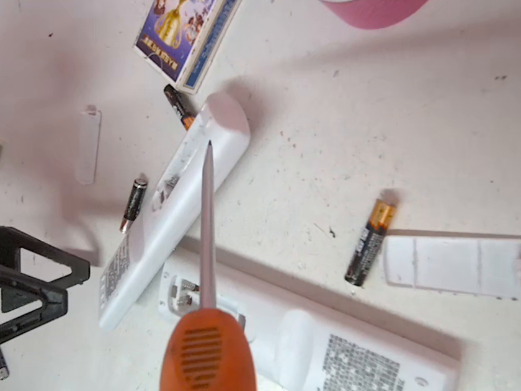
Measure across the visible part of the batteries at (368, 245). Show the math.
True size ~ 4.4 cm
Edge pixels: (353, 284), (387, 200)
Apparent size = sqrt((387 - 353)**2 + (284 - 200)**2) = 91 px
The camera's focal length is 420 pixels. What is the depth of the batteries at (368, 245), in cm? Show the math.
Depth = focal length * true size / apparent size = 420 * 4.4 / 91 = 20.3 cm
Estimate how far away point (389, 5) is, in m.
0.189
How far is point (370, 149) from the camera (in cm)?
21.7
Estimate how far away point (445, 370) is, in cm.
18.5
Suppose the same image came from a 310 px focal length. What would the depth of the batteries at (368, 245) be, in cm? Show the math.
Depth = focal length * true size / apparent size = 310 * 4.4 / 91 = 15.0 cm
